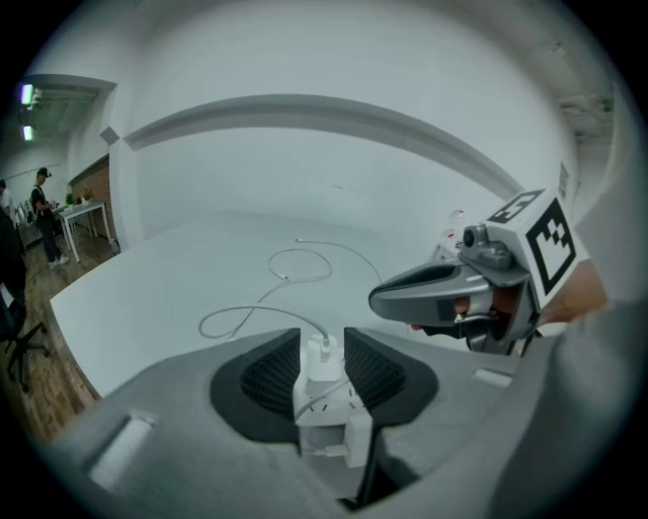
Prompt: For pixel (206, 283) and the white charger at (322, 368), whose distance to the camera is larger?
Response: Pixel (206, 283)

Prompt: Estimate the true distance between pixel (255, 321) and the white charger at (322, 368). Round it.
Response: 16 centimetres

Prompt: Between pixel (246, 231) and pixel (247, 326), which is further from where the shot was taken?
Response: Pixel (246, 231)

